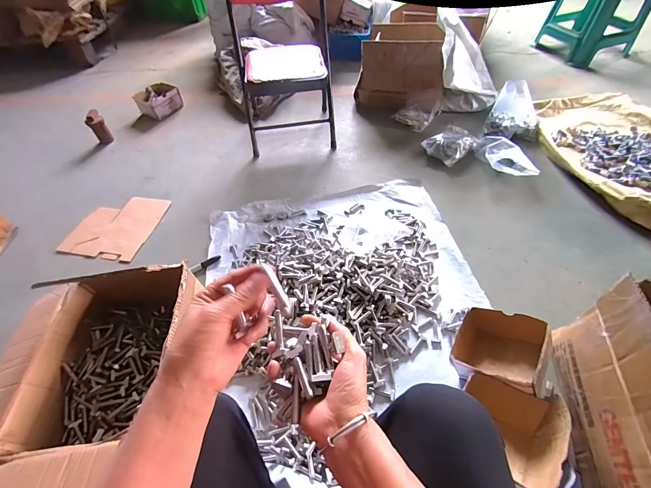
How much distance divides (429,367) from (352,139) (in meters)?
0.899

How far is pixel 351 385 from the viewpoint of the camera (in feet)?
0.960

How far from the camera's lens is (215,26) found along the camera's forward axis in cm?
164.3

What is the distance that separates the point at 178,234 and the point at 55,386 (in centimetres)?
50.4

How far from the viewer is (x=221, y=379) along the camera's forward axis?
0.274 meters

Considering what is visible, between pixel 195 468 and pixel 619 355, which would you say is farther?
pixel 619 355

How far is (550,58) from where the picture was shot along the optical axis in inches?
60.77

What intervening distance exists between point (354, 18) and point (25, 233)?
1776 mm

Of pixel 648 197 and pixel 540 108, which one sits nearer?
pixel 648 197

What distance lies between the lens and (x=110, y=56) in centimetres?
200.6

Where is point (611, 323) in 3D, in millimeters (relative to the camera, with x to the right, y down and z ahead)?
(488, 135, 526)

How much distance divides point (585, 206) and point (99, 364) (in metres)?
1.326

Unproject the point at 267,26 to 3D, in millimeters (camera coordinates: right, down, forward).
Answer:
(-294, -1107, 1574)

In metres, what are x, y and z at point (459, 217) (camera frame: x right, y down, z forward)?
(0.449, -0.088, 1.032)

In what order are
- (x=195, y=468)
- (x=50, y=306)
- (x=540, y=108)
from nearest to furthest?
1. (x=195, y=468)
2. (x=50, y=306)
3. (x=540, y=108)

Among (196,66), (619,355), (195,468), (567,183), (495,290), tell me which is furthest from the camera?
(196,66)

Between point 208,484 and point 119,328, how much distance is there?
1.951 ft

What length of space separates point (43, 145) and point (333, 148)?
124.0cm

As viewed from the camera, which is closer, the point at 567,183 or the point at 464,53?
the point at 567,183

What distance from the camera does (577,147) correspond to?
1.106 m

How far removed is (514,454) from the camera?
552mm

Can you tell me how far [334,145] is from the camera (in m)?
1.206

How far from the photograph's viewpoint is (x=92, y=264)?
95.1 centimetres
